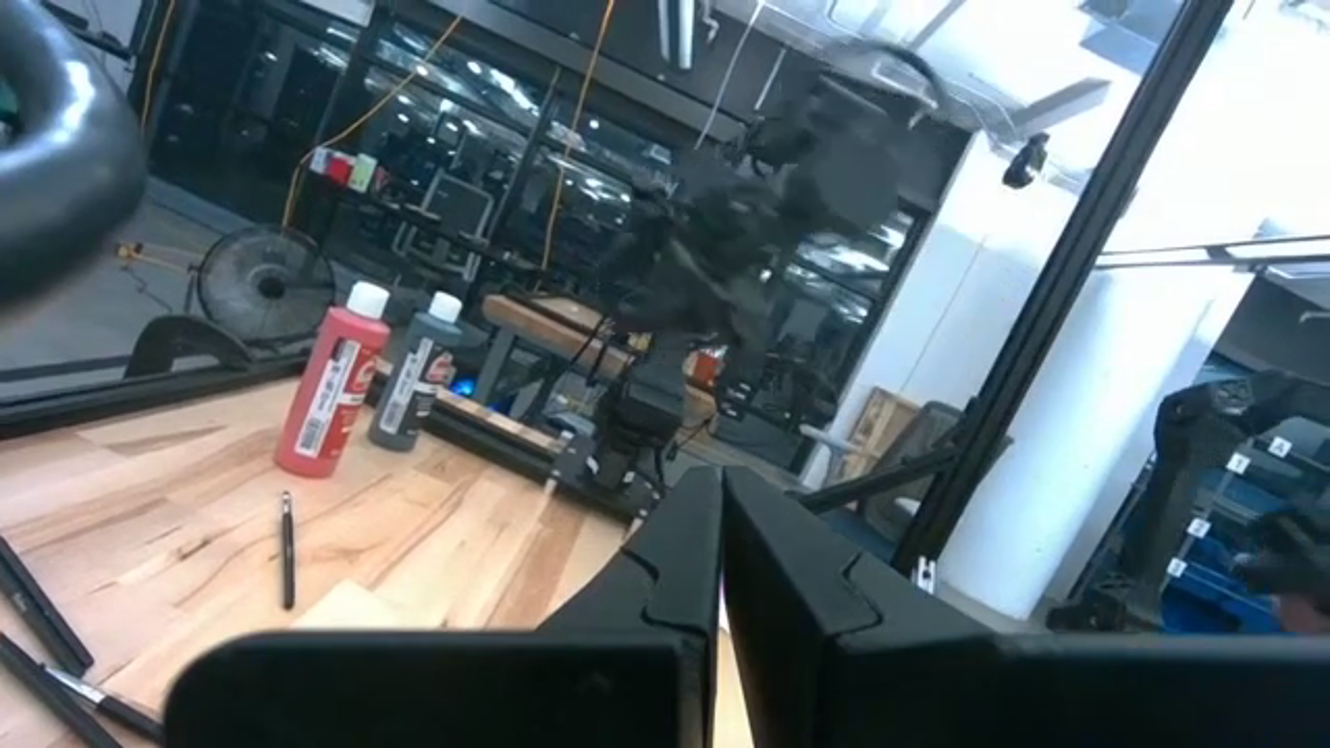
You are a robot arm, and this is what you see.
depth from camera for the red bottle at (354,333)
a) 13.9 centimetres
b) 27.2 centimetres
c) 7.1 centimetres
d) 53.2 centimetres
d
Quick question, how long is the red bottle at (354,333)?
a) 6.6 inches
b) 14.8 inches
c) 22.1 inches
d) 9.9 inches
a
